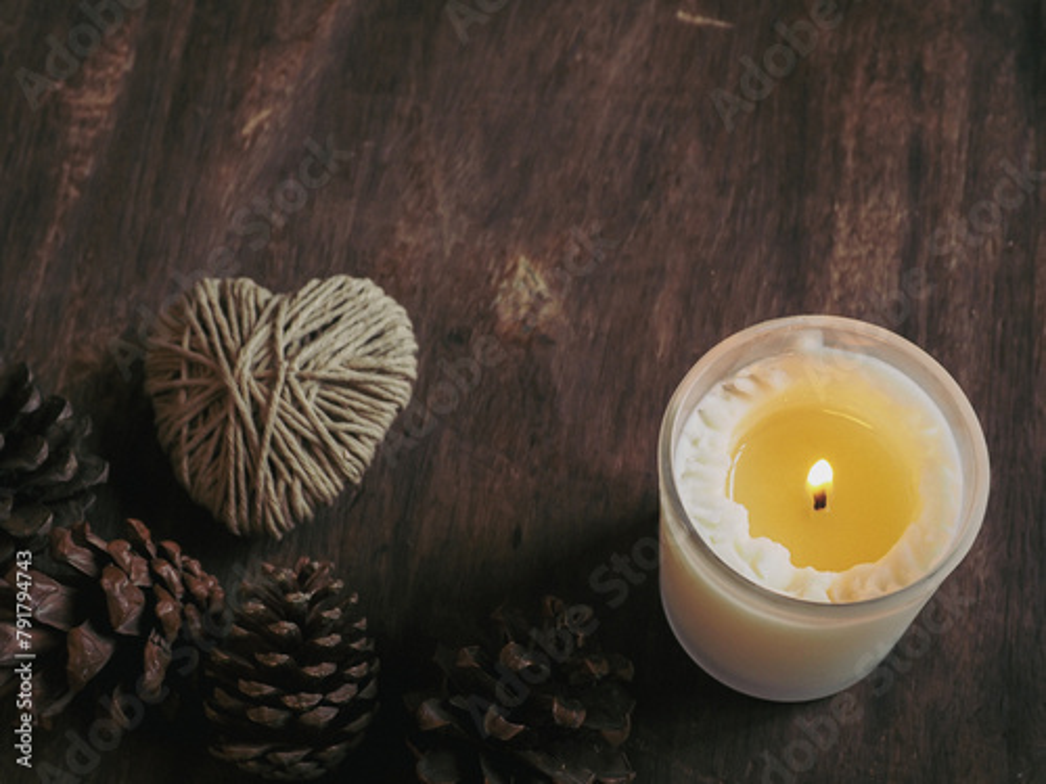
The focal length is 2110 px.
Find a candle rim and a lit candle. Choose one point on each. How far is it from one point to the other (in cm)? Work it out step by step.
Candle rim: at (888, 354), depth ≈ 49.6 cm
Lit candle: at (810, 500), depth ≈ 49.1 cm
Offset in the image plane ≈ 3.9 cm
Depth offset = 49.6 - 49.1 = 0.5 cm
Straight-line distance = √(offset in the image plane² + depth offset²) = √(3.9² + 0.5²) = 3.9 cm
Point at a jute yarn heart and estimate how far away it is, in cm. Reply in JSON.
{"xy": [277, 394], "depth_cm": 52.7}
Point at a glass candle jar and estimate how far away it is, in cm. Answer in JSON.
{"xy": [766, 613], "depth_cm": 47.3}
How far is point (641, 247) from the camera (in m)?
0.57
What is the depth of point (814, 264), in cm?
56.6
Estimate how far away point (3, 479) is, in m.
0.52
